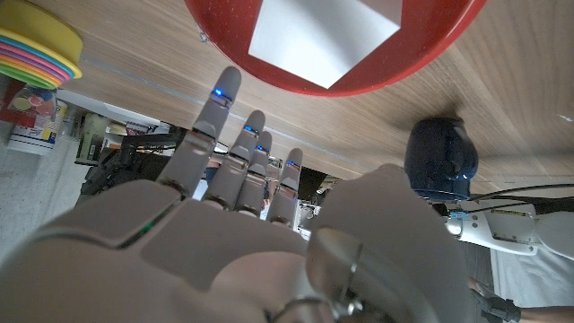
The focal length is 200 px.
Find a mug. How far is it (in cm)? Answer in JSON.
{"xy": [440, 153], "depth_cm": 26.7}
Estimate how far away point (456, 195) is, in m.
0.263
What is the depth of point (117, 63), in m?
0.319
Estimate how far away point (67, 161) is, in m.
1.222
